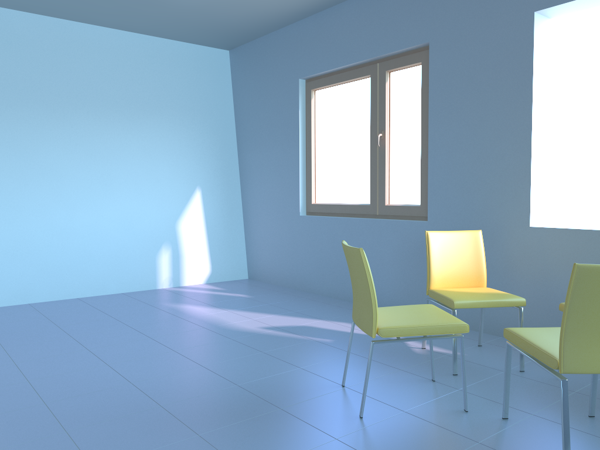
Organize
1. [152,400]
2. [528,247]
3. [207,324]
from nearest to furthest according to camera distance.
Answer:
[152,400]
[528,247]
[207,324]

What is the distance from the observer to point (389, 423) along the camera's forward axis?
6.81 ft

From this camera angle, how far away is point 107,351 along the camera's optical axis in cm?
305

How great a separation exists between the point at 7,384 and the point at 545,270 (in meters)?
2.97

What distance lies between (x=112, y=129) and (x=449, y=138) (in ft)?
10.1

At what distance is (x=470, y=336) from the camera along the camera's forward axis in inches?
131

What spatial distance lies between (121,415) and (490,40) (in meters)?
2.98

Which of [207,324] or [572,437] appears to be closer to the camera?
[572,437]

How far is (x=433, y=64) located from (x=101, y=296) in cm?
343

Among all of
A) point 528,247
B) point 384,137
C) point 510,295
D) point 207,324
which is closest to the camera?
point 510,295

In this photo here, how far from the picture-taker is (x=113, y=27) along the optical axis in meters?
4.93

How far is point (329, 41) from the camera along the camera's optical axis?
14.6 ft

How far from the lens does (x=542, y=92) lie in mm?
3153

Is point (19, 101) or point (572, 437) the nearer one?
point (572, 437)

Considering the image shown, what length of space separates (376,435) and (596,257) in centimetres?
170

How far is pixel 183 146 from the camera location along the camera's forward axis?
17.4 feet

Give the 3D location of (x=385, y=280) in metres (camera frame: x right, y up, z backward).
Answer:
(0.67, -0.44, -4.06)

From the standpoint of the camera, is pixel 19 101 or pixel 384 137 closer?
pixel 384 137

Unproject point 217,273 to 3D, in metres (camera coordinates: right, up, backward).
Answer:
(-0.86, -0.51, -5.42)

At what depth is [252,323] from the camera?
370cm

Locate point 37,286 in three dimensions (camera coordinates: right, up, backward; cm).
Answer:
(-224, -52, -444)

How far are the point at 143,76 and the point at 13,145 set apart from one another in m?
1.40

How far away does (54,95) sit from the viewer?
4579mm
